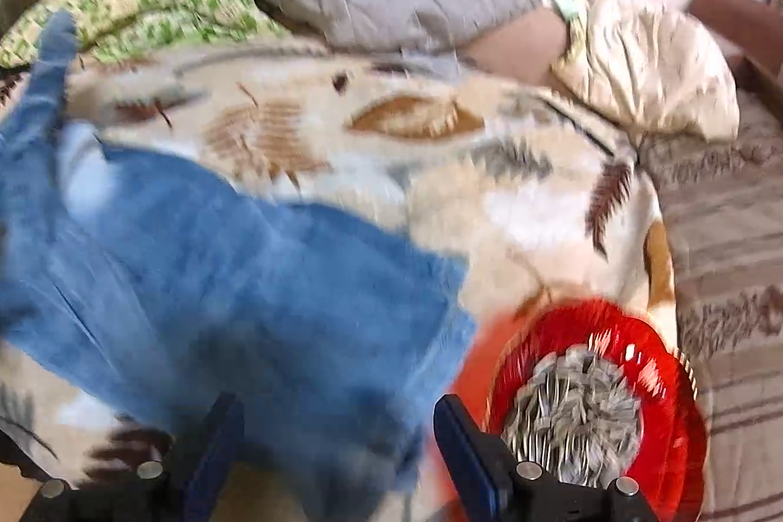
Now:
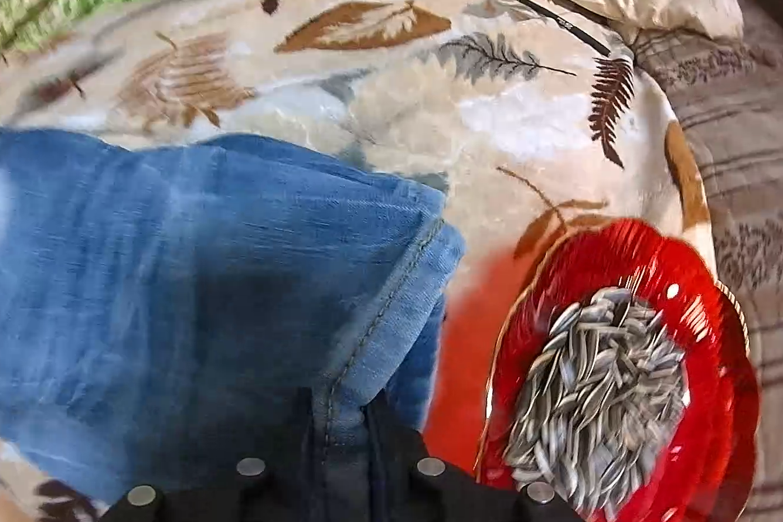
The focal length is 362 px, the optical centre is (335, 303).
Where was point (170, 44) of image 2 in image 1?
[251, 99]
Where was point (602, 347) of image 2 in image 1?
[571, 391]
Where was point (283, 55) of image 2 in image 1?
[349, 133]
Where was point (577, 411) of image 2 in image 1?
[550, 434]
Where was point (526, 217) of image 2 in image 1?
[524, 291]
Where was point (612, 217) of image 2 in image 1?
[586, 297]
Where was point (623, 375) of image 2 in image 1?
[588, 412]
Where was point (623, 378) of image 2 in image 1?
[587, 414]
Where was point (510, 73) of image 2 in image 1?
[526, 174]
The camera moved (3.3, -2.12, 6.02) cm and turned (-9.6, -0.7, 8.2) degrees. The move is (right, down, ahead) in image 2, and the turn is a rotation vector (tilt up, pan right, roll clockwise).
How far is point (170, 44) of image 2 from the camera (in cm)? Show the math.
In image 1: (251, 99)
Lens distortion: too large to triangulate
Depth ~ 25.4 cm
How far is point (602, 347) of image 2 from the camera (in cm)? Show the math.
In image 1: (571, 391)
Lens distortion: too large to triangulate
Depth ~ 14.5 cm
